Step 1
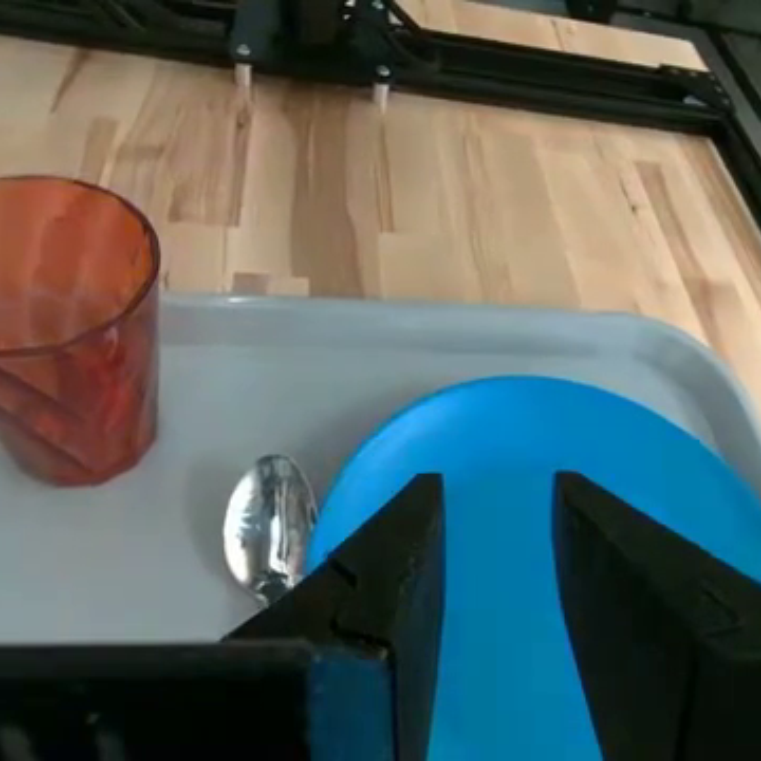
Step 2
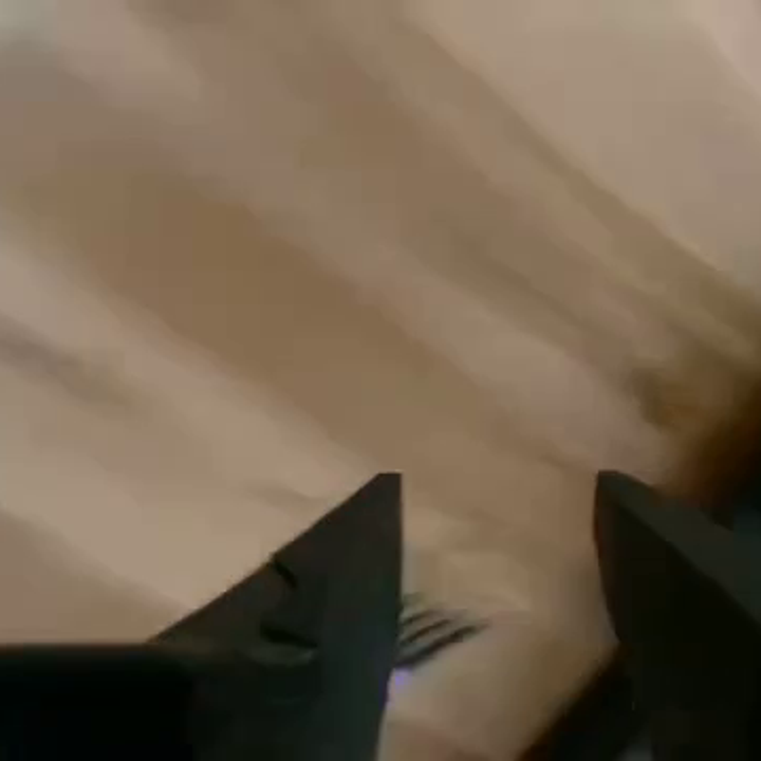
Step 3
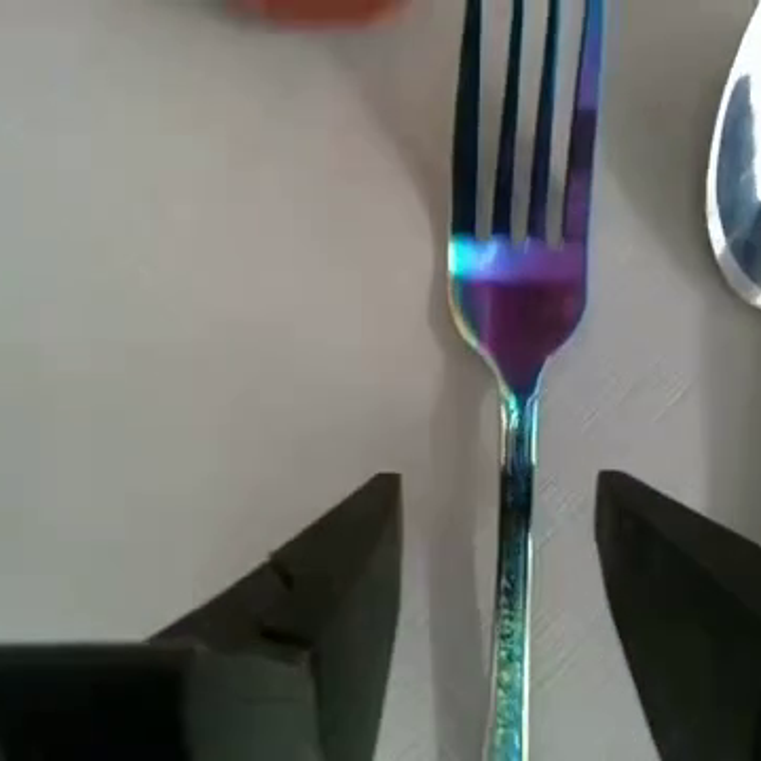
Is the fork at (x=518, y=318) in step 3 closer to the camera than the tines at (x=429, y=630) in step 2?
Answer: Yes
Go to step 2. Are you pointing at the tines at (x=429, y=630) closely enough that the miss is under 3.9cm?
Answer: No
